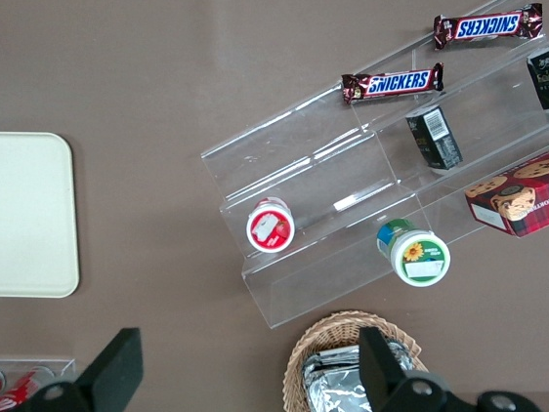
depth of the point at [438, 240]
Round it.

The point at [438, 240] is at a depth of 34 centimeters.

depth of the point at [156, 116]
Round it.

The point at [156, 116] is at a depth of 56 centimeters.

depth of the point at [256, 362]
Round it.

The point at [256, 362] is at a depth of 63 centimeters.

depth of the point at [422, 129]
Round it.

The point at [422, 129] is at a depth of 44 centimeters.

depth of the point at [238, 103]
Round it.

The point at [238, 103] is at a depth of 56 centimeters.

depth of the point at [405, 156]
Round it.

The point at [405, 156] is at a depth of 56 centimeters.

